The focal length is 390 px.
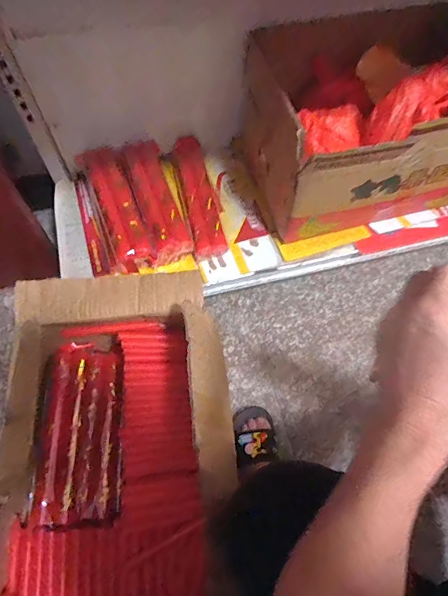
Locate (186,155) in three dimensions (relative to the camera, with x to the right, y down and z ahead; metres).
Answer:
(-0.082, -0.312, 0.855)

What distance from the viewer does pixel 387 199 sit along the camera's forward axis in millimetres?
728

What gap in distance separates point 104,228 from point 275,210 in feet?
1.13

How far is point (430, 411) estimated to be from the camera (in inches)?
8.85

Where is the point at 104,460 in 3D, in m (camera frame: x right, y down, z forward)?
(-0.208, 0.283, 0.676)

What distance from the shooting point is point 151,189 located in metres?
0.79

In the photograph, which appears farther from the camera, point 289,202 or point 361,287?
point 361,287

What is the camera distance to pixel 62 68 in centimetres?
75.1

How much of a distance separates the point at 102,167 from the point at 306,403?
25.39 inches

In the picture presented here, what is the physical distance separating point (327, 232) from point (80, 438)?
60.8 centimetres

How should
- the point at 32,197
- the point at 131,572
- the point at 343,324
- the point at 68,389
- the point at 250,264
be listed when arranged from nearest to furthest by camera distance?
the point at 131,572
the point at 68,389
the point at 250,264
the point at 343,324
the point at 32,197

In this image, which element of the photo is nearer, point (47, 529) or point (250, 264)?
point (47, 529)

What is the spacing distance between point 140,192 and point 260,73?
1.032ft

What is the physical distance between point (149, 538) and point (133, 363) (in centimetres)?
27.0

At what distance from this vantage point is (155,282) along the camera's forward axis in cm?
64.5

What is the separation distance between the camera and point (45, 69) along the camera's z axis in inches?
28.80

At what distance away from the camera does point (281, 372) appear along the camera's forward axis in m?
0.81

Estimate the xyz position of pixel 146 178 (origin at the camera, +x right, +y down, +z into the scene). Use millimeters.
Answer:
(-159, -246, 808)

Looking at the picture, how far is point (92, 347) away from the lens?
75.0cm

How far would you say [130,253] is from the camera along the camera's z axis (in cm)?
72.3

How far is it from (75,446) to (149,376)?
0.18 metres

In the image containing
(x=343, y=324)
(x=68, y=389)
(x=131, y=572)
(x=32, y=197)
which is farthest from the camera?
(x=32, y=197)

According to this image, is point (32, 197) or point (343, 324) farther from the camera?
point (32, 197)
